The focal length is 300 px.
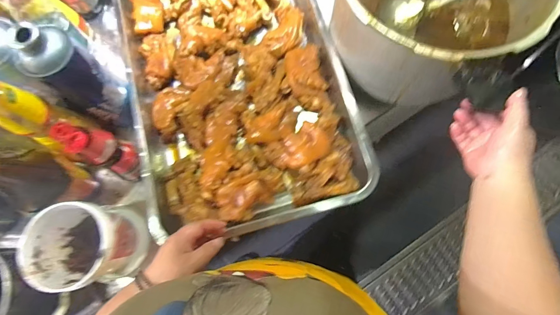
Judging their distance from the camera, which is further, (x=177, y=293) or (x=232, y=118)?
(x=232, y=118)

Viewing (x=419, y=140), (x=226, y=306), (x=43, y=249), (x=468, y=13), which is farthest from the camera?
(x=419, y=140)

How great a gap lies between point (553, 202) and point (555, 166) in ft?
0.585

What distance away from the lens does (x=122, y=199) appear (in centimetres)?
58.7

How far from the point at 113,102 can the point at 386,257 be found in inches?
50.08

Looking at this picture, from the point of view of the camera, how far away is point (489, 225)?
0.340 metres

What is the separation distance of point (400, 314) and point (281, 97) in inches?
44.44

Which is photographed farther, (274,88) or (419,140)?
(419,140)

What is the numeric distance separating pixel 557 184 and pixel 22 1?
1946 mm

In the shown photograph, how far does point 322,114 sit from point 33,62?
1.480 ft

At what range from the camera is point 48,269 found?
470 mm

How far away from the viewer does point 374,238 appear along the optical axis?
1.402 meters

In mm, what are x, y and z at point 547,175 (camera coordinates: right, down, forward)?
(1267, 84, 1419)

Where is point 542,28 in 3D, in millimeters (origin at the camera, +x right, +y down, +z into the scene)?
(354, -174, 403)

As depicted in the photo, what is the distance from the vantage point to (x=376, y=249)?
138.9cm

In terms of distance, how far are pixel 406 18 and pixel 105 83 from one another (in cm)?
52.4

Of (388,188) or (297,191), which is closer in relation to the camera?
(297,191)

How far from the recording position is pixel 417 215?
1.354 meters

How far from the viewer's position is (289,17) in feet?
2.052

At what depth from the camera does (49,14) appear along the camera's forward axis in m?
0.519

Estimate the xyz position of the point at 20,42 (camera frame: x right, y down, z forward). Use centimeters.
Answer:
(-33.1, -14.7, 38.3)

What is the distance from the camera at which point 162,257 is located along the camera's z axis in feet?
1.258

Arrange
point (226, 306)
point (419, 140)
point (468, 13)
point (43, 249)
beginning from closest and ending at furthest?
point (226, 306) < point (43, 249) < point (468, 13) < point (419, 140)
